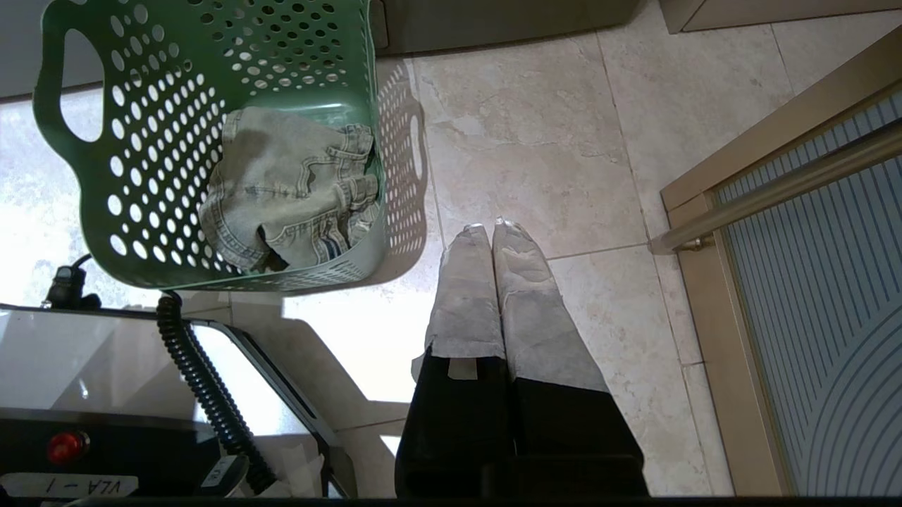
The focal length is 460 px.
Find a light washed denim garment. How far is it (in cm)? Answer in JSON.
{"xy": [289, 191], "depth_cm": 60.2}
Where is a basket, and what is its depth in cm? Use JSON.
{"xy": [141, 175], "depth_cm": 47.0}
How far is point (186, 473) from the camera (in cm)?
41.1
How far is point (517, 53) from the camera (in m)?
0.782
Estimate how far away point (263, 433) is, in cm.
41.7
